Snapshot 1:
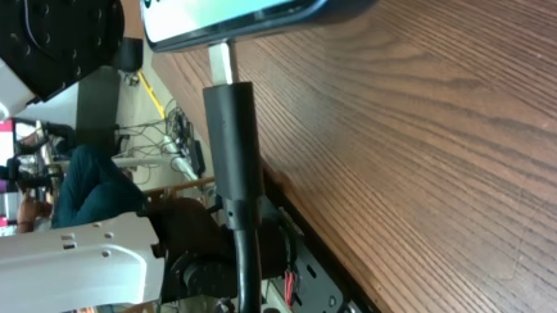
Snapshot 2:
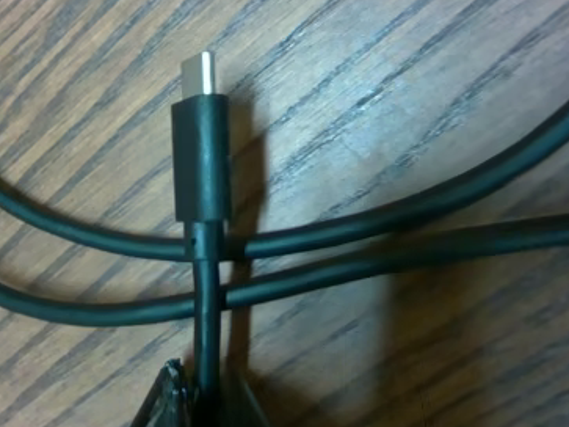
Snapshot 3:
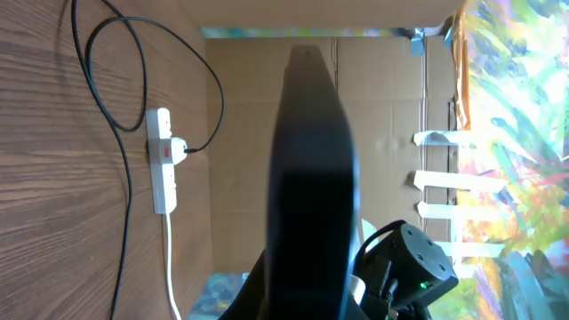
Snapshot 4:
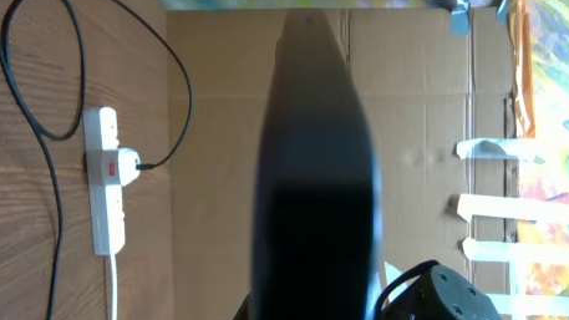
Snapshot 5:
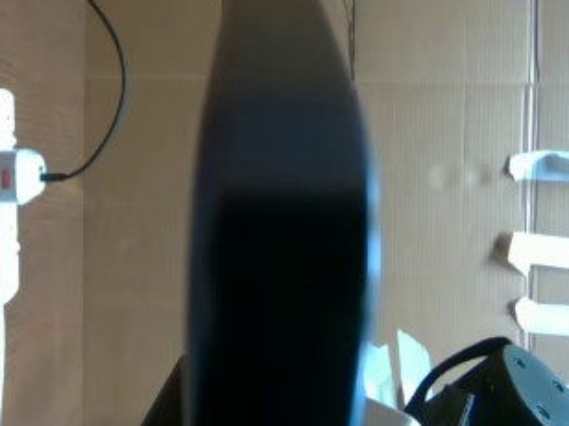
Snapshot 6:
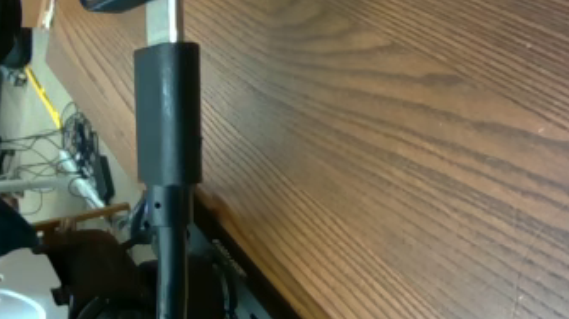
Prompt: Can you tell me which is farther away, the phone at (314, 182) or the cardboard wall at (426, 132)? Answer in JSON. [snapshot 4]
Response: {"value": "cardboard wall"}

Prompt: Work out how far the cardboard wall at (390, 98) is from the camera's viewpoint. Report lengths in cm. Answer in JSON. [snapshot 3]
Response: {"value_cm": 97.8}

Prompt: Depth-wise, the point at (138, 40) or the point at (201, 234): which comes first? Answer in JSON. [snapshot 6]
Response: {"value": "point at (201, 234)"}

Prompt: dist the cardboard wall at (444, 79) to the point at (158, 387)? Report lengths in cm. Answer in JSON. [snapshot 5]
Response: {"value_cm": 69.9}

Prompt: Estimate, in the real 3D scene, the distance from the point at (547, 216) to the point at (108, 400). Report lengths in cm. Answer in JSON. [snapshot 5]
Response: {"value_cm": 79.7}

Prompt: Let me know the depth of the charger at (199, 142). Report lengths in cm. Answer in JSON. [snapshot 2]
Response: {"value_cm": 8.5}

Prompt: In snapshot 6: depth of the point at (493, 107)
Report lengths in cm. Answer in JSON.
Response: {"value_cm": 31.5}

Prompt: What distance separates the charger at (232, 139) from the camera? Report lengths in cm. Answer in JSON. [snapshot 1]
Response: {"value_cm": 8.2}

